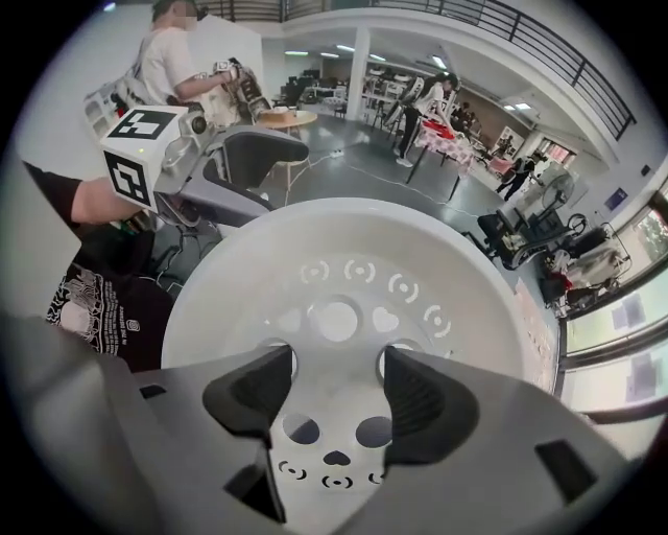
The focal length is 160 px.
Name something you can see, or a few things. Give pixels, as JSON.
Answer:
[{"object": "white steamer tray", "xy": [344, 262]}]

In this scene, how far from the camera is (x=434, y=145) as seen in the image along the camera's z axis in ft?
4.75

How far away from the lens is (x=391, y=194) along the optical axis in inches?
76.44

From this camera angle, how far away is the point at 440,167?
269.8 cm

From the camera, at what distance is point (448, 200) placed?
2107mm

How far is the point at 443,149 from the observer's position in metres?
1.45

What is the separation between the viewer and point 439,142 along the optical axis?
1381 millimetres

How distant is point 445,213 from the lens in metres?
1.91

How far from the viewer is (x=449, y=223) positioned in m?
1.83
